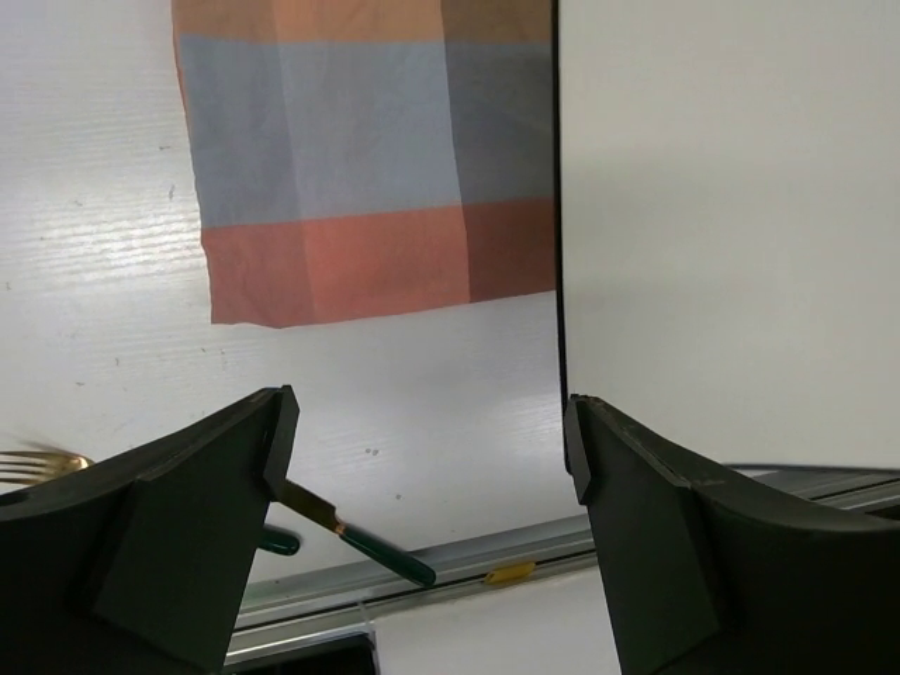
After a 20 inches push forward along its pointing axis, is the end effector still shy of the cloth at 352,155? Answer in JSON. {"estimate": false}
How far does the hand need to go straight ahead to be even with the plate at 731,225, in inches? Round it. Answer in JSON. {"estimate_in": 3}
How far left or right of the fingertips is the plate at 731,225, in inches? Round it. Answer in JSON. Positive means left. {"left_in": -4}
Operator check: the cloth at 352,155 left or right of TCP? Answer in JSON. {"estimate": "left"}
